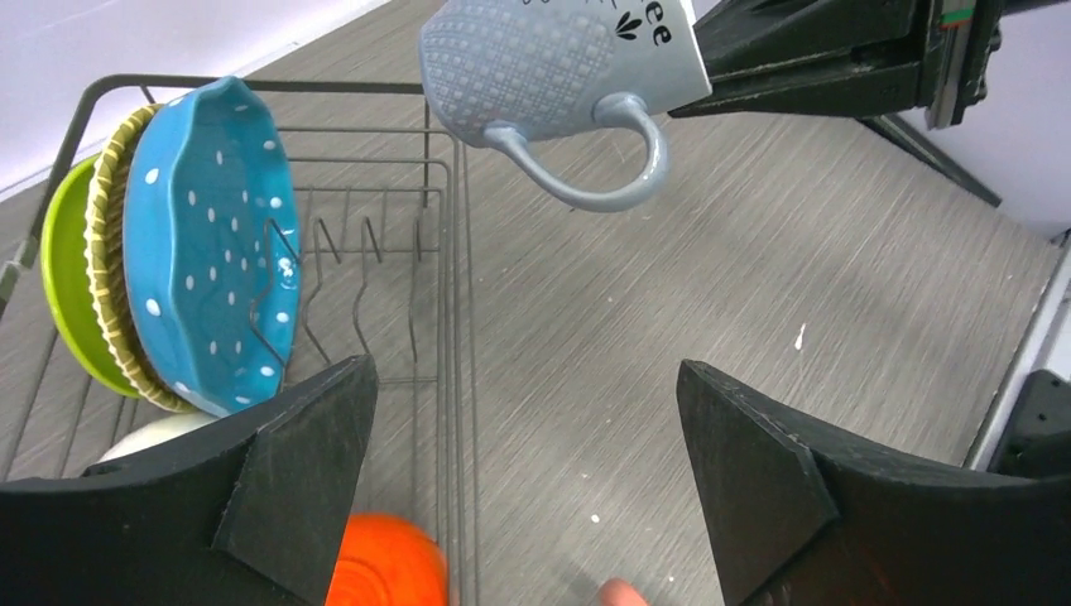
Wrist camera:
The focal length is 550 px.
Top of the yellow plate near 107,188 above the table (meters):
0.182
